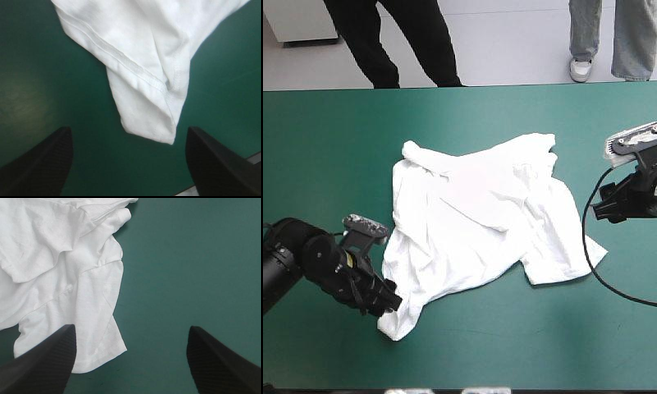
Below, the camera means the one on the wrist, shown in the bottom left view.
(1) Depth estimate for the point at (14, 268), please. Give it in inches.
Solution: Roughly 13.4 in.
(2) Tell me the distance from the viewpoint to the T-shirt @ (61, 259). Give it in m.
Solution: Roughly 0.359 m.
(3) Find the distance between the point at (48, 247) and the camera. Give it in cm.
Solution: Roughly 36.1 cm.
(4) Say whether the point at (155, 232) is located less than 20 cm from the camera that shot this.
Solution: No.
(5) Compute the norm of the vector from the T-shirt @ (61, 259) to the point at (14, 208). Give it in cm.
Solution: Roughly 13.4 cm.
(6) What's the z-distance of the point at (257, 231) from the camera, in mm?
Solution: Roughly 445 mm.
